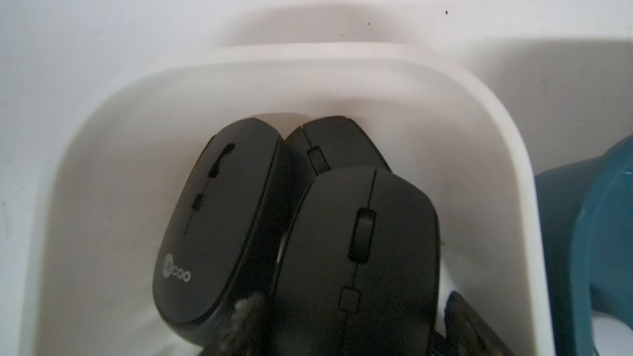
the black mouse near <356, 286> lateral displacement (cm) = right 0.1
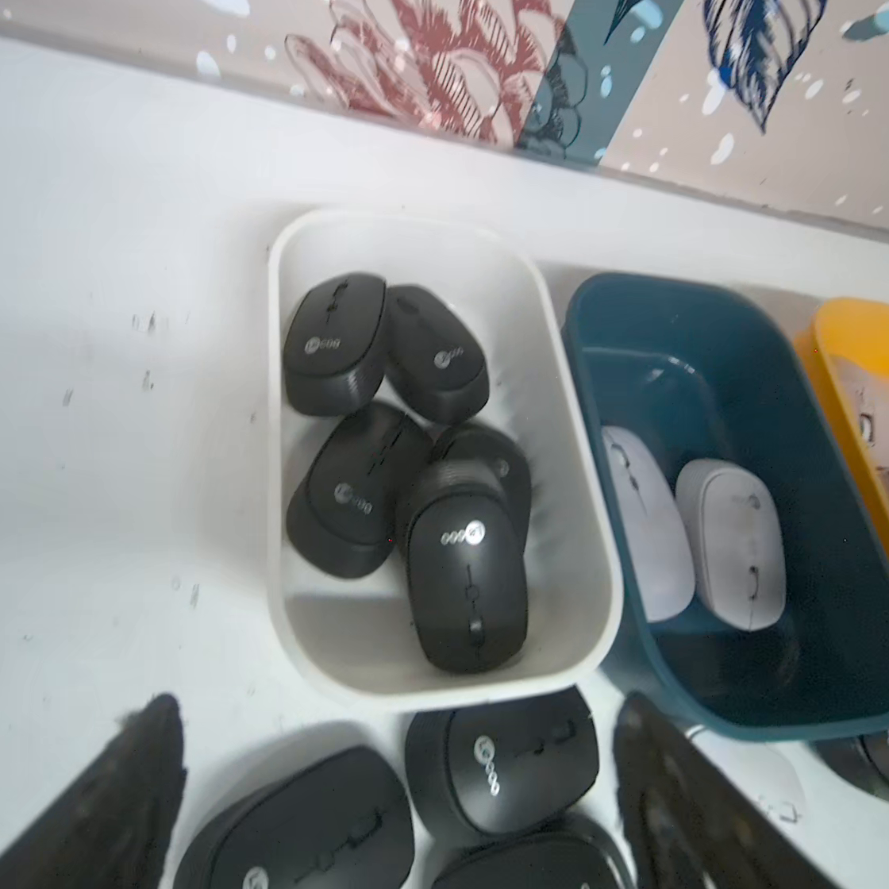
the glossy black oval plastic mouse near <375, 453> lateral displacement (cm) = left 1.0
